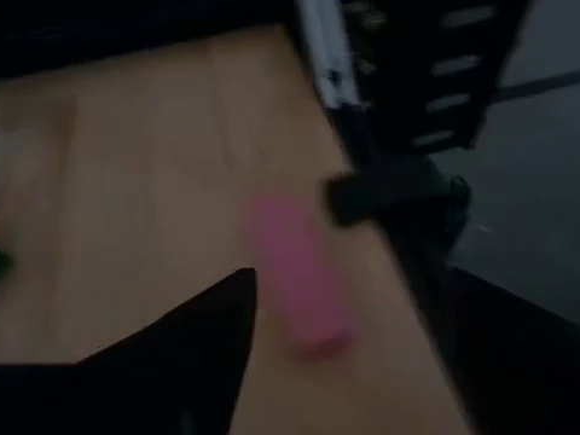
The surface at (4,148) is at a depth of 25.5 centimetres.
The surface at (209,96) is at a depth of 26.2 centimetres.
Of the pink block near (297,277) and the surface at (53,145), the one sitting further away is the surface at (53,145).
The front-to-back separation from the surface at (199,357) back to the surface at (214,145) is 16.4 centimetres.
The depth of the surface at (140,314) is 17.6 centimetres.
